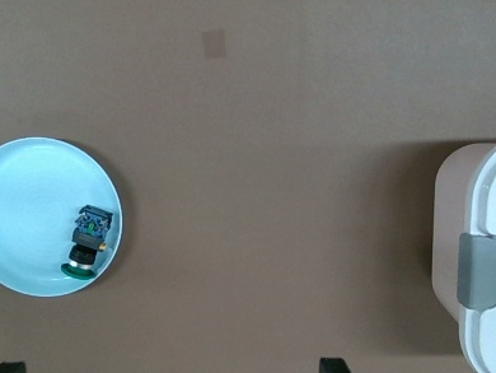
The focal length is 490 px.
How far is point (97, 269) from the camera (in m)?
0.570
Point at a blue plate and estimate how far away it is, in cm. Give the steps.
Position in the image: (27, 190)
Edges: (41, 138), (41, 295)
Apparent span = 295 - 138 = 157 px
Physical span ≈ 18.3 cm
Depth = focal length × physical span / apparent span = 490 × 18.3 / 157 = 57.1 cm
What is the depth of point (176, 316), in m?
0.588
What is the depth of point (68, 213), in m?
0.570
